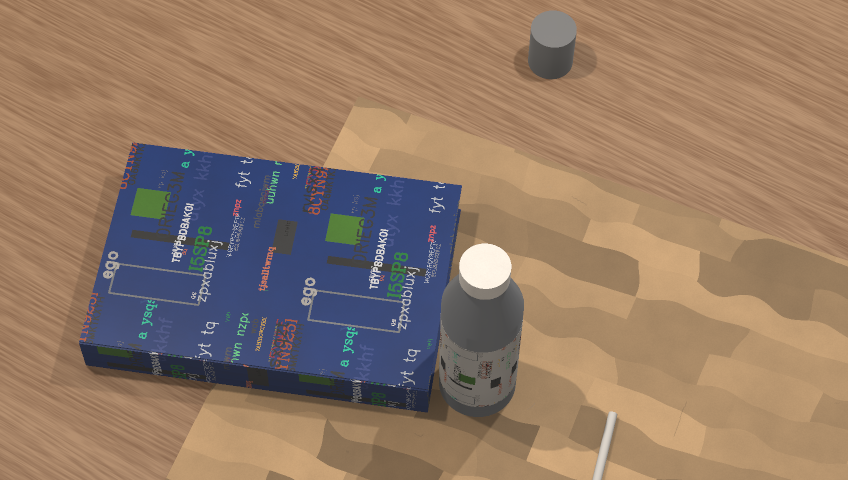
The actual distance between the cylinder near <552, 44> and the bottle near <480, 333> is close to 0.28 meters.
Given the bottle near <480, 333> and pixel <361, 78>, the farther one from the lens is pixel <361, 78>.
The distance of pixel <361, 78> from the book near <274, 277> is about 0.19 meters.
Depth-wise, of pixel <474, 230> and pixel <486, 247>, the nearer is pixel <486, 247>.
